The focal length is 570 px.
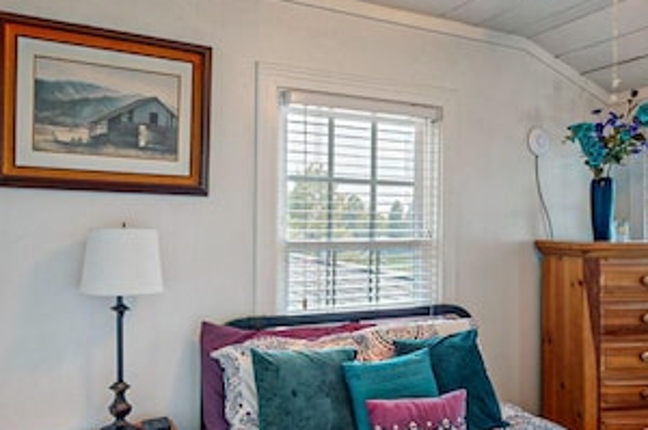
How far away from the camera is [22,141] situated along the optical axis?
7.38ft

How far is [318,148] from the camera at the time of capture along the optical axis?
2635 millimetres

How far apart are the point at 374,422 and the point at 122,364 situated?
99cm

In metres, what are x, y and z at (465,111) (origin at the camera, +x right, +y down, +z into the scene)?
(0.74, -0.53, 2.86)

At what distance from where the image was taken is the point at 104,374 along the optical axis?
233cm

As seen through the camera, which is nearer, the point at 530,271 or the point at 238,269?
the point at 238,269

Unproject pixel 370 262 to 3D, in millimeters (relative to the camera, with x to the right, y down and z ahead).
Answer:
(240, 225, 2722)

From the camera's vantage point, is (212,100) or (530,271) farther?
(530,271)

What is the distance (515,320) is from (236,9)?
201cm

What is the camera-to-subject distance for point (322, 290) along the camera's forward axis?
263cm

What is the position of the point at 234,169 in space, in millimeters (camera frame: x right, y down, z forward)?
(-345, -189, 2505)

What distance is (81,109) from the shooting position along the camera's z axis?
2.31 metres

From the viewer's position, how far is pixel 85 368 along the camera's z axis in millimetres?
2318

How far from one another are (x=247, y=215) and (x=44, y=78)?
0.86 metres

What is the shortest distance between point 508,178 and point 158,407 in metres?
1.95

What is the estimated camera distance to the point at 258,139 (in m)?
2.53

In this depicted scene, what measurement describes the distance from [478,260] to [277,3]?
5.07 ft

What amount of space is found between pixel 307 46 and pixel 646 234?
220cm

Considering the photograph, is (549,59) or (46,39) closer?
(46,39)

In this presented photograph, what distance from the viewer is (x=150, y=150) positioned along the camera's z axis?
2382 mm

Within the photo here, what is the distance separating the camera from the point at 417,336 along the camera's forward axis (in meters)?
2.31
